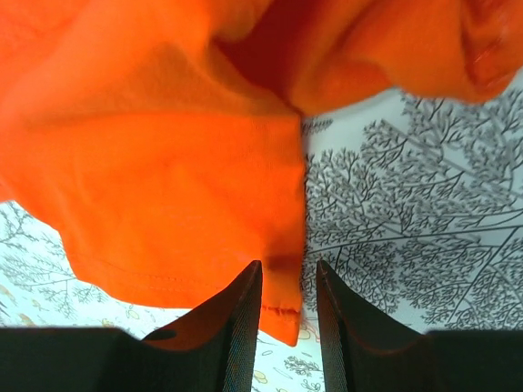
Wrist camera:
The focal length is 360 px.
> Advance the TCP 49 millimetres along its approach direction: would it remain short of the orange cloth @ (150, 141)?
no
> What lateral offset separates the orange cloth from the gripper's fingertips, in millimetres?
53 millimetres to the left
